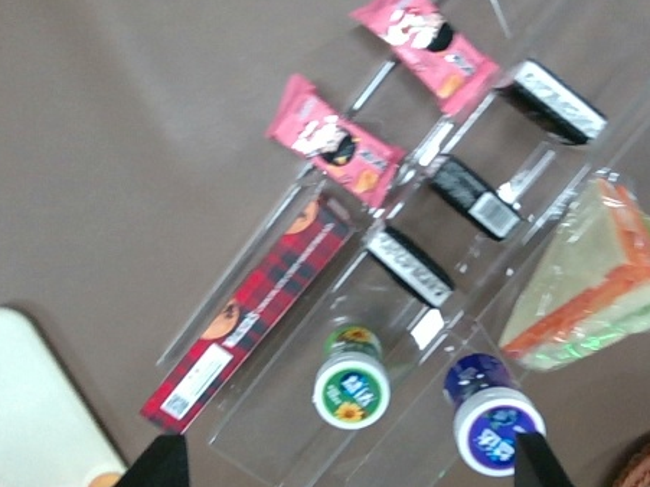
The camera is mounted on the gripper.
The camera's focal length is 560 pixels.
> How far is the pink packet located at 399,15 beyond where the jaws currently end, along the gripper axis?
0.330 m
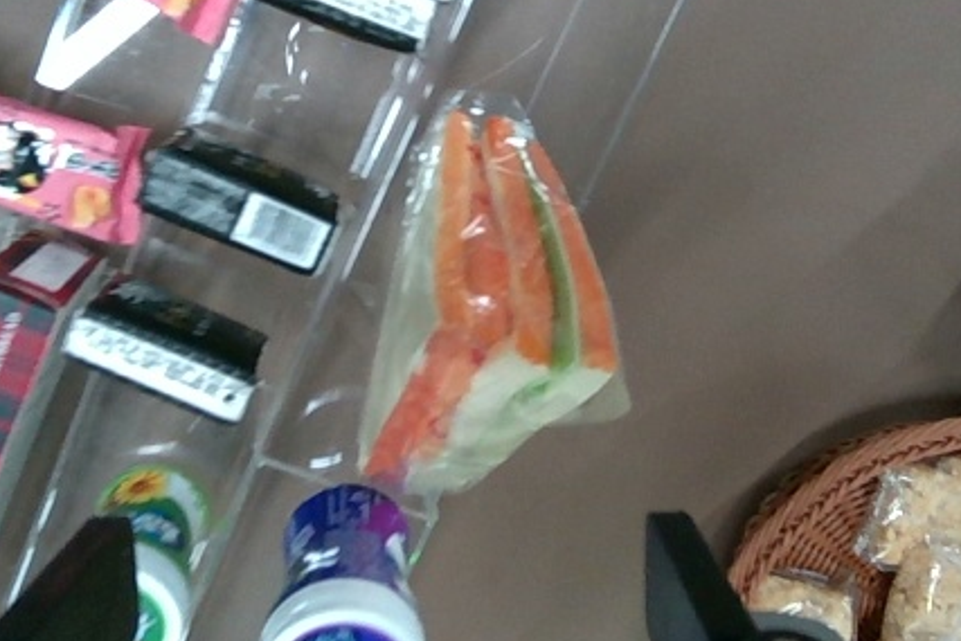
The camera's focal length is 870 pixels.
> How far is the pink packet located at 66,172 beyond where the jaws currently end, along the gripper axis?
0.248 m
